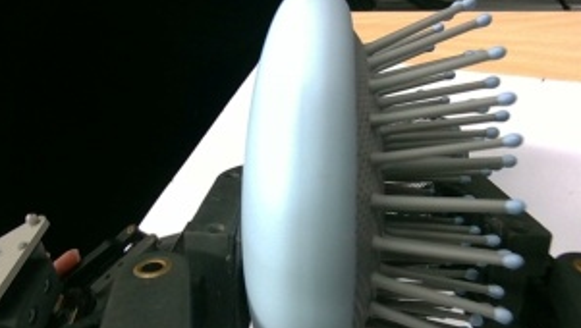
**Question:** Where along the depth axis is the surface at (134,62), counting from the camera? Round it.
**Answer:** Maybe 39 in.

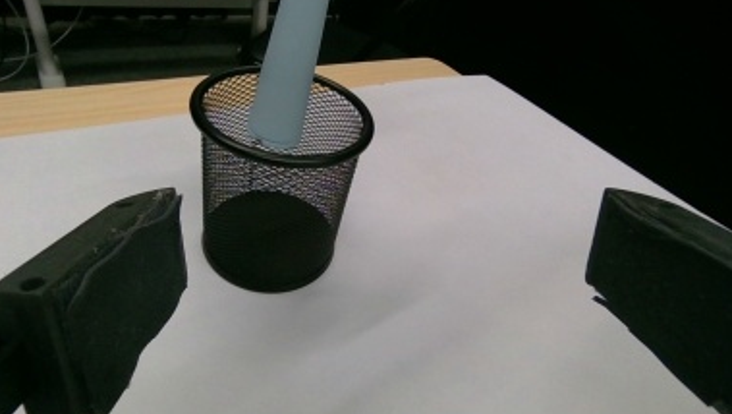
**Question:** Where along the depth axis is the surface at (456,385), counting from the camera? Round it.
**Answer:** Maybe 9 in.

